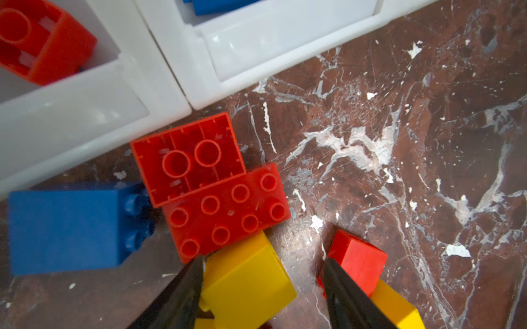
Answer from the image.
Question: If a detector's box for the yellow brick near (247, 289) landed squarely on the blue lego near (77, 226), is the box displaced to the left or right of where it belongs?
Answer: left

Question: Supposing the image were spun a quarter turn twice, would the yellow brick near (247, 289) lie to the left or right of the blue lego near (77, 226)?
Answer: left

